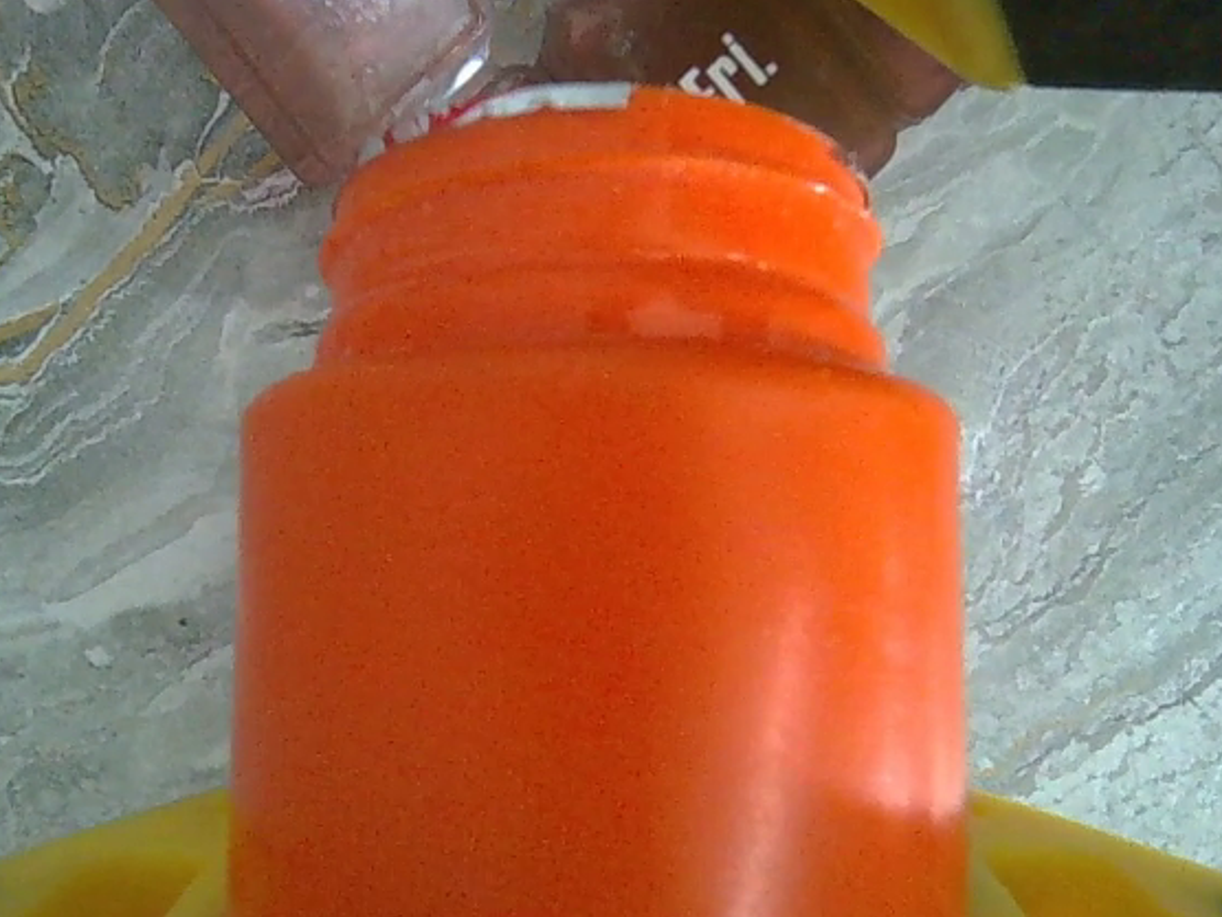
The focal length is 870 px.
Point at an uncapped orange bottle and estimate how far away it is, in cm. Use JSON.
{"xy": [596, 685], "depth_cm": 5.0}
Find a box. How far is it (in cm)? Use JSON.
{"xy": [746, 58], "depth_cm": 10.0}
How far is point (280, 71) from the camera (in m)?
0.079
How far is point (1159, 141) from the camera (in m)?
0.139
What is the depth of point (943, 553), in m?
0.061
